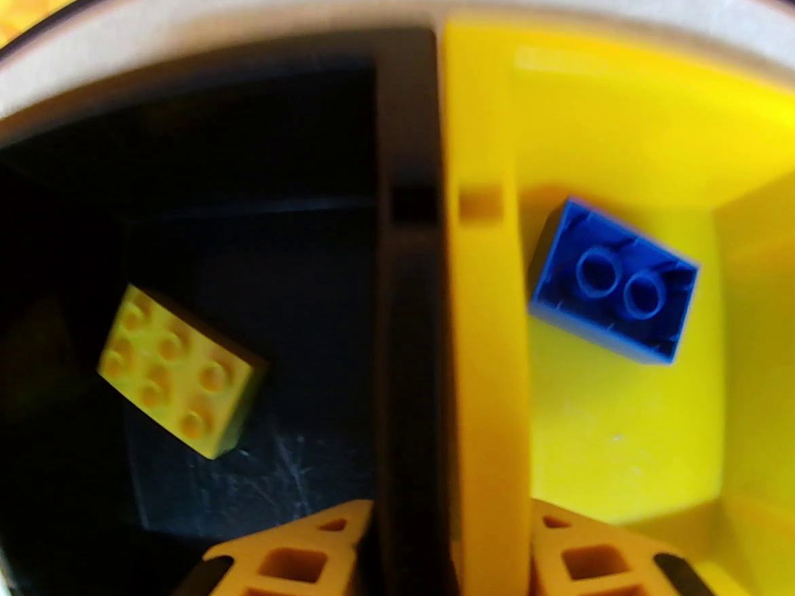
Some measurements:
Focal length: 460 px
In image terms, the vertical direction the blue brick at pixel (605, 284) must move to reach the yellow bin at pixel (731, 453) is down.
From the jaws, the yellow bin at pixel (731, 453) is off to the right as seen in the photo.
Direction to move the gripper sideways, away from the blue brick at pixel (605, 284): left.
